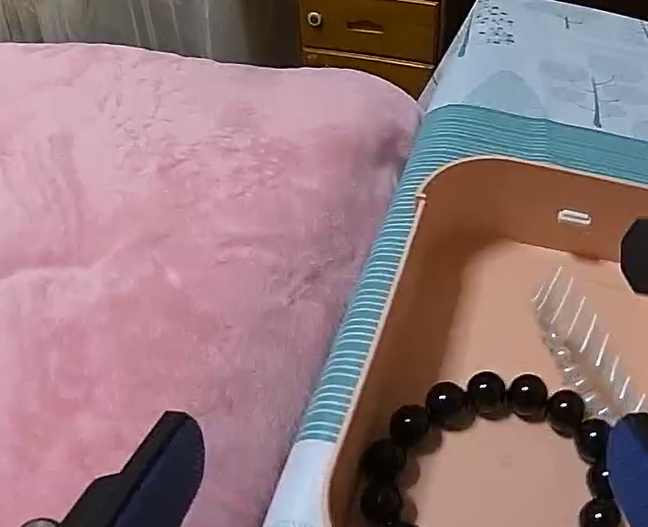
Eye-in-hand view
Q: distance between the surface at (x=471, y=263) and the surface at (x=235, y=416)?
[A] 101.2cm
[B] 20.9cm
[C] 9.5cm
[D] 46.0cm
B
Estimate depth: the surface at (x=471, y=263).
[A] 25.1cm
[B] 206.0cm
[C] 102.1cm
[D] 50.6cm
A
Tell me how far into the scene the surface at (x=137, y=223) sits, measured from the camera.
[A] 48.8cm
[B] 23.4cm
A
